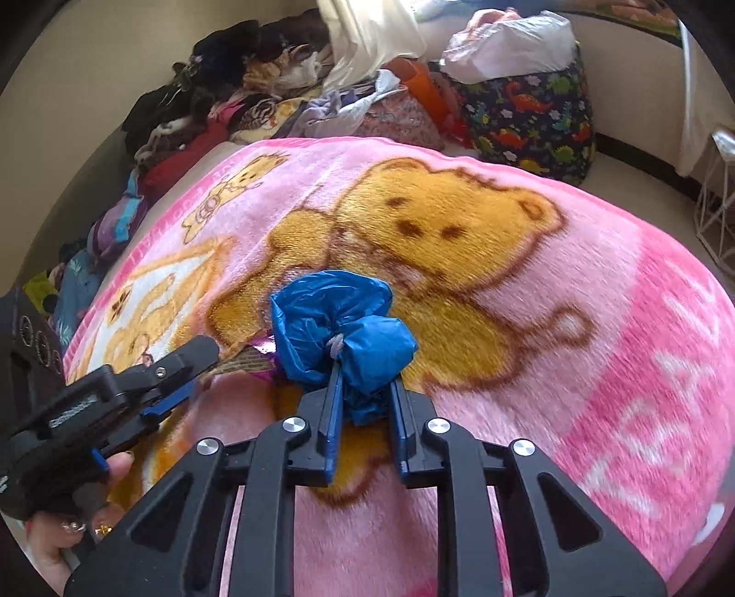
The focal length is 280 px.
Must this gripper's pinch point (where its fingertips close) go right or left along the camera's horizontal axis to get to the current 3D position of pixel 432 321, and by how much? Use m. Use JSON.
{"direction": "right", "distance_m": 0.030}

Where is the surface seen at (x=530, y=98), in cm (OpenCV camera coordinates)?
(47.8, -58.9, 55.5)

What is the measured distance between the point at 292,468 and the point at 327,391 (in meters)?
0.036

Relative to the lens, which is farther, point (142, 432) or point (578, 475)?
point (142, 432)

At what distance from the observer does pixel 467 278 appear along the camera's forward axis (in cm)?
13.0

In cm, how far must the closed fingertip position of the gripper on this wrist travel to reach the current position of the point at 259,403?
6.1

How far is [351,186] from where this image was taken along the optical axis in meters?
0.200

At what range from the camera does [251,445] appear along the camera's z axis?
0.236 feet

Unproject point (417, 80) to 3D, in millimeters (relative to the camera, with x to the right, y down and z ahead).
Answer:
(235, -1012, 984)

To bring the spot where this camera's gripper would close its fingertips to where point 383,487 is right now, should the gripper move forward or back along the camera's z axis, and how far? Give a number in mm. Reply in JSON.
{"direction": "back", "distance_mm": 35}

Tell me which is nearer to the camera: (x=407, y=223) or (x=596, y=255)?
(x=596, y=255)

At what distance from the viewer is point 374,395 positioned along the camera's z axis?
0.361ft

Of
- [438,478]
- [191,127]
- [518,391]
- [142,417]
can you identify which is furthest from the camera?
[191,127]

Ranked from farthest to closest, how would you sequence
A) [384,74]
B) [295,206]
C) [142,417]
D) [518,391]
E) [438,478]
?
[384,74], [295,206], [142,417], [518,391], [438,478]

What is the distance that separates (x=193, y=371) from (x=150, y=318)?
19.8 centimetres

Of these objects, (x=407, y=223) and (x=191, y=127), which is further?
(x=191, y=127)

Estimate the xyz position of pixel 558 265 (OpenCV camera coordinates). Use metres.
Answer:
(0.093, -0.017, 0.112)

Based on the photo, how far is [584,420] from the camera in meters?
0.078

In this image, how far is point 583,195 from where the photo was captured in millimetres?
133

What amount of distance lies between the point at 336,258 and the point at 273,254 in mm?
53

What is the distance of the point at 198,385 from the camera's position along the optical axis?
0.513ft

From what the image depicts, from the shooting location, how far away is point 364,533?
3.30 inches

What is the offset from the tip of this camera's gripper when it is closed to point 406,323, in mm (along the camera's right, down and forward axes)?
(18, -26, 4)

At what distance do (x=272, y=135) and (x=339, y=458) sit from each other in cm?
146.8

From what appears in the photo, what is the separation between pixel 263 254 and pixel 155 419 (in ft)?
0.469

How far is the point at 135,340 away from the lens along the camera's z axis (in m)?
0.238

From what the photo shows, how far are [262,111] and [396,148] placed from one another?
1.318 m
